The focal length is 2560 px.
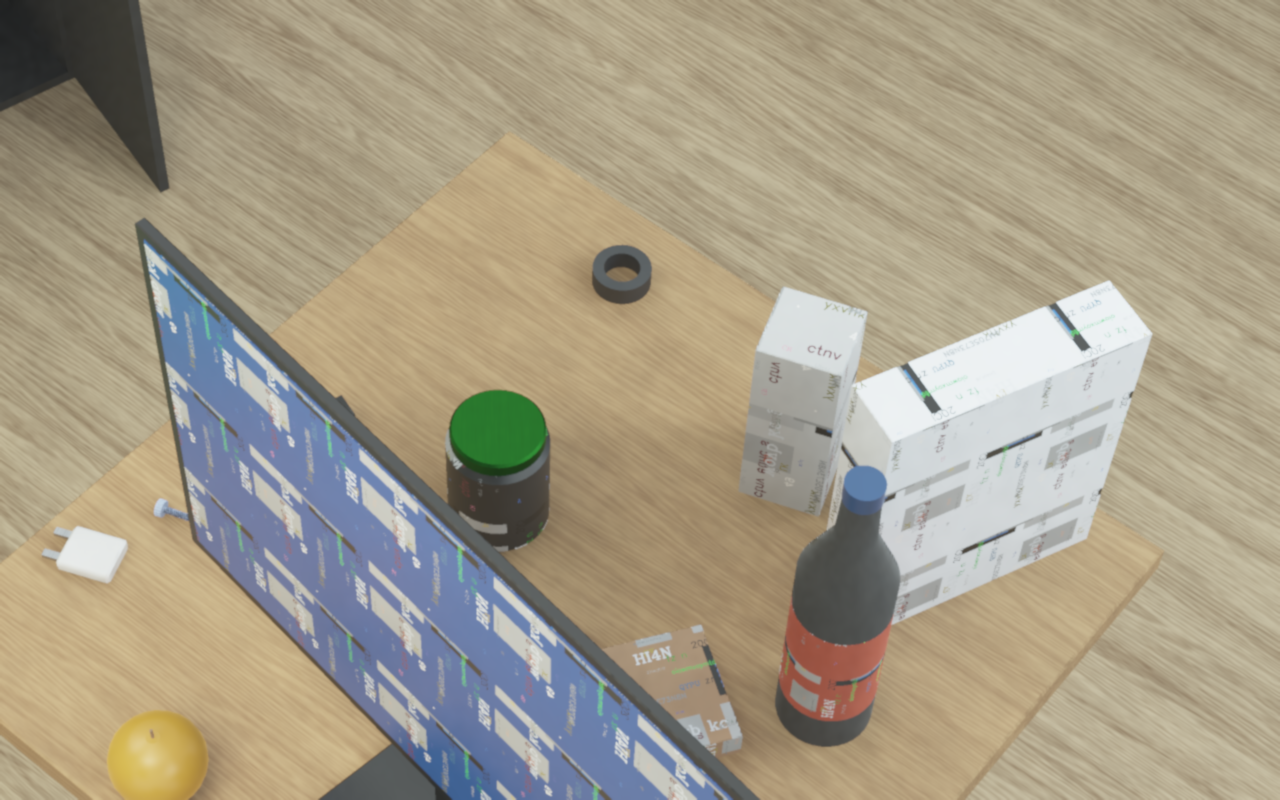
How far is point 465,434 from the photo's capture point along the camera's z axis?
6.526 feet

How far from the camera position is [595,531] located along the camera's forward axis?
208.4cm

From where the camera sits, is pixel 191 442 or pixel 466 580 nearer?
pixel 466 580

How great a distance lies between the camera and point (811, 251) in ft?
11.312

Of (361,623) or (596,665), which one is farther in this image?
(361,623)

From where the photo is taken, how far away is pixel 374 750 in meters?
1.955

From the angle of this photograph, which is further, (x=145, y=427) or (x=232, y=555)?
(x=145, y=427)

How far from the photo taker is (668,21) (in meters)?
3.699

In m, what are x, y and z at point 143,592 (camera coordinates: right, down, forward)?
(-0.394, 0.153, 2.032)

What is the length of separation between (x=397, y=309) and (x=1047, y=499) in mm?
590

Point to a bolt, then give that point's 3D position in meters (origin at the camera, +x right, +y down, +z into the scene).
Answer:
(164, 509), at (-0.385, 0.089, 2.069)

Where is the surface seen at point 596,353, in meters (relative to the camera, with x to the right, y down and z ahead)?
(-0.037, -0.040, 2.194)

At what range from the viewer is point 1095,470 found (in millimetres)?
2009

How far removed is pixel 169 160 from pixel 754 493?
163.0 cm

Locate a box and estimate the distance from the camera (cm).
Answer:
(995, 443), 189.1 cm

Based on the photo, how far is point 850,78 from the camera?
3644 millimetres

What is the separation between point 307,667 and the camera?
6.552 feet

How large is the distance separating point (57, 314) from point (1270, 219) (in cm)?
164.1

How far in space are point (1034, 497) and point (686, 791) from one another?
61.9 cm
